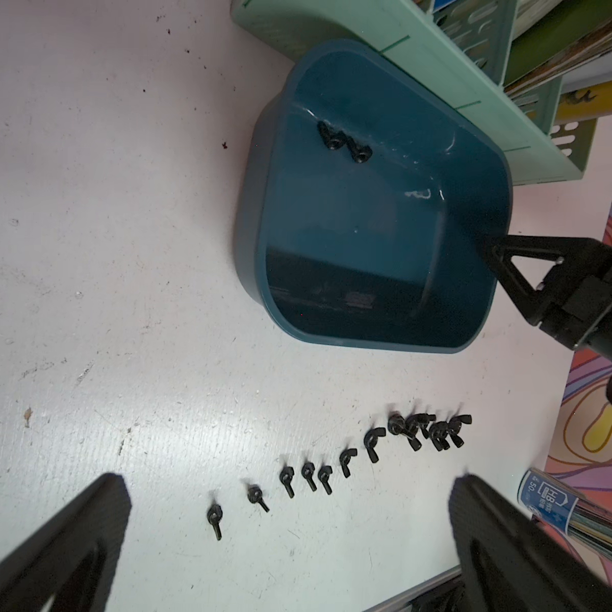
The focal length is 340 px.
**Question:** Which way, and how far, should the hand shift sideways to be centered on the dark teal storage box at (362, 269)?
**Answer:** Right: 66 mm.

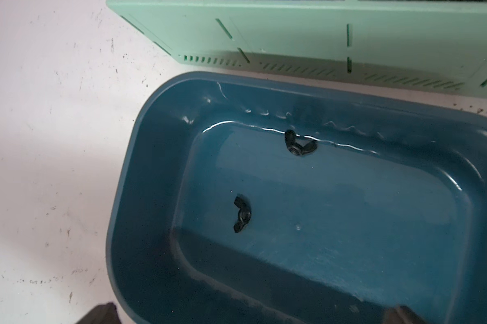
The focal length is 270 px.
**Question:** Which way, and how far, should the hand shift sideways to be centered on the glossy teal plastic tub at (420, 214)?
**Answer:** Right: 114 mm.

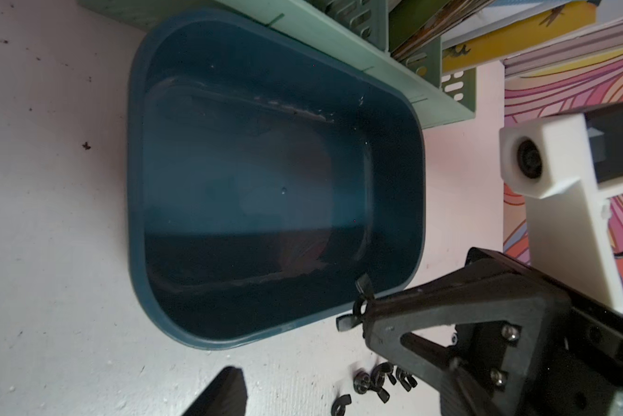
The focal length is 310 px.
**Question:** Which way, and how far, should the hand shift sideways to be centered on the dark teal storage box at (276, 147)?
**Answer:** Left: 53 mm.

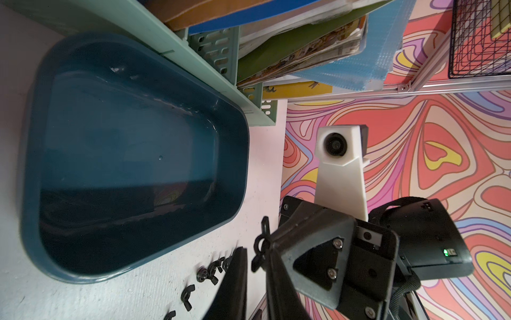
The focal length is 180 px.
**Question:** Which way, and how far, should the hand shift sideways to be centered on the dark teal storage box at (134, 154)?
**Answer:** Left: 134 mm.

